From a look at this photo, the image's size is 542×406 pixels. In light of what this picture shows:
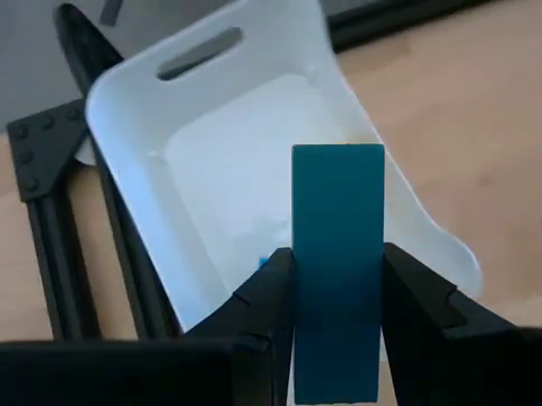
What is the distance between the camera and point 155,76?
218mm

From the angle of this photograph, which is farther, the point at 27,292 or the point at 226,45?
the point at 27,292

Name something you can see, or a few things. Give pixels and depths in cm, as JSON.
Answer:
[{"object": "flat teal-blue block", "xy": [338, 265], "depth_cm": 9.4}]

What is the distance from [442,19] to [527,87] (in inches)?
3.15

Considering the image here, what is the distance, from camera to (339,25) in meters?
0.259

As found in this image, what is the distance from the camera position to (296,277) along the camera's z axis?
0.093 meters

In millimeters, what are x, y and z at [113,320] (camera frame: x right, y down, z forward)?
(-111, 84, 263)

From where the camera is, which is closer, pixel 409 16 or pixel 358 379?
pixel 358 379

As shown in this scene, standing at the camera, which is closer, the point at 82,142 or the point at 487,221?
the point at 487,221

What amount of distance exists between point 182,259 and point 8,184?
17.4 centimetres

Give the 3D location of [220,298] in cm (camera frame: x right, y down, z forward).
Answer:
(-3.3, 6.4, 24.8)

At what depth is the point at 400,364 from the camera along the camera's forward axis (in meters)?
0.077

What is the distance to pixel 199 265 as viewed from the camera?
246 mm

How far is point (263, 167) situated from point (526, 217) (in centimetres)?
18.4

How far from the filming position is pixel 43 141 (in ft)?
0.873

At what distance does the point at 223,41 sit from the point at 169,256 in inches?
5.37

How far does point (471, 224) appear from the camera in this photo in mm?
242

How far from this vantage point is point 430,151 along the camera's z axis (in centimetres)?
25.3
